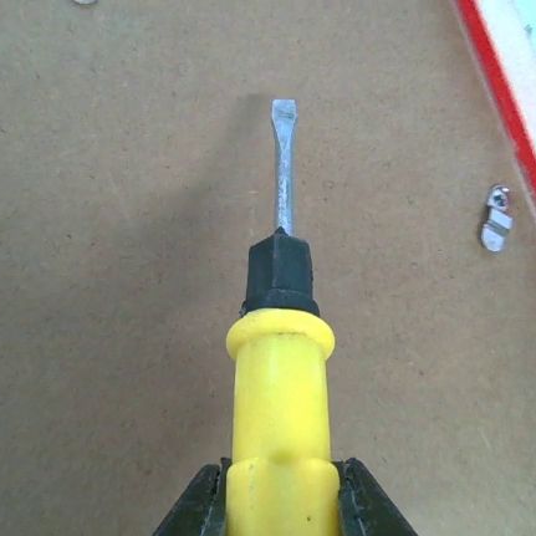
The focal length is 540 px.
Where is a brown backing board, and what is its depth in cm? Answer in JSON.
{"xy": [6, 152], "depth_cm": 12.5}
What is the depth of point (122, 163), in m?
0.13
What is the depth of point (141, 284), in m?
0.13
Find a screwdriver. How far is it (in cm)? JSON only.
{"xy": [281, 484], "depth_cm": 7.6}
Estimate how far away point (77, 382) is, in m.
0.12
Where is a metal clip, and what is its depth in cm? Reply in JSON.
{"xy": [498, 223], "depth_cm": 16.1}
